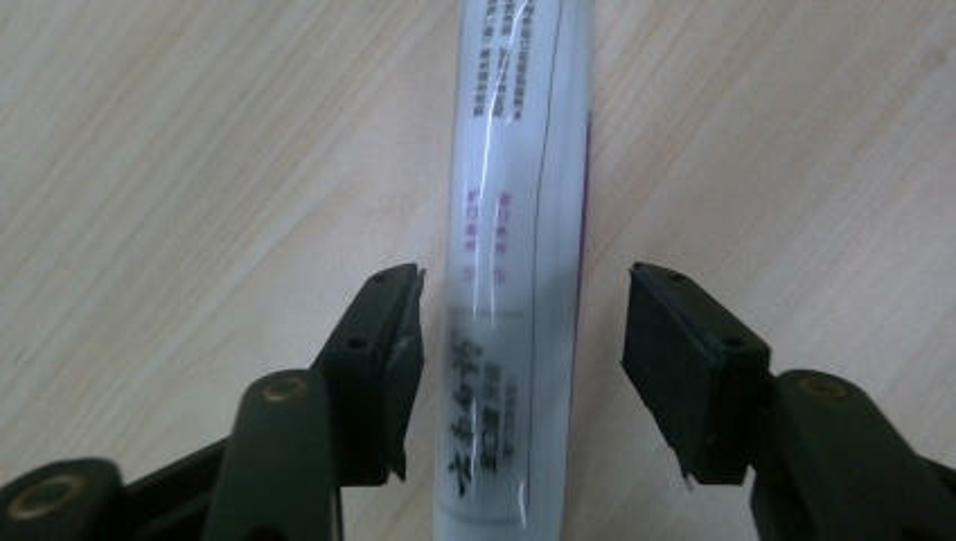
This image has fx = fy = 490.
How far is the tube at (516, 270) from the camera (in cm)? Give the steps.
Physical span ~ 3.1 cm
Opposite edges: (446, 267), (579, 273)
Apparent span = sqrt((579 - 446)**2 + (273 - 267)**2) = 133 px
Depth = focal length * physical span / apparent span = 490 * 3.1 / 133 = 11.4 cm
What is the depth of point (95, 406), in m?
0.14
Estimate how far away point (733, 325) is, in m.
0.07
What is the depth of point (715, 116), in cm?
13.2
